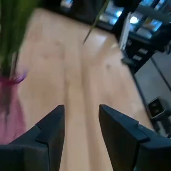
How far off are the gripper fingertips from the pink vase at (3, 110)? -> Something like 12.4 cm.
